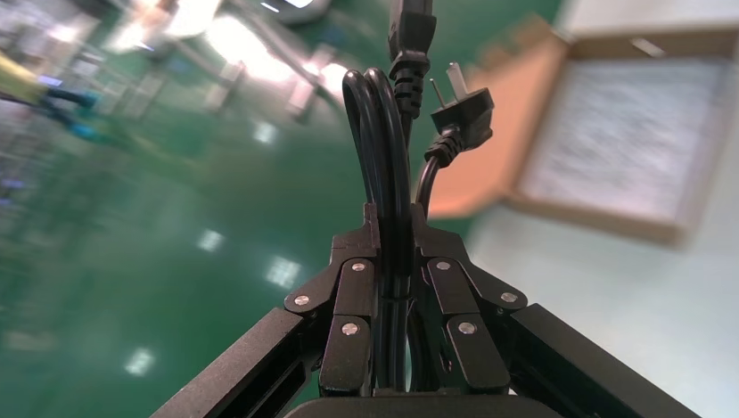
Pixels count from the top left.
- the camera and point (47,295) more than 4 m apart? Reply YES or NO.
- NO.
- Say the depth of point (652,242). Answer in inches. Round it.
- That's 15 in.
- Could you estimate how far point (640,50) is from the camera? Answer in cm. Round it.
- That's 47 cm.
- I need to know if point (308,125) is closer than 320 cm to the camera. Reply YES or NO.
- YES.
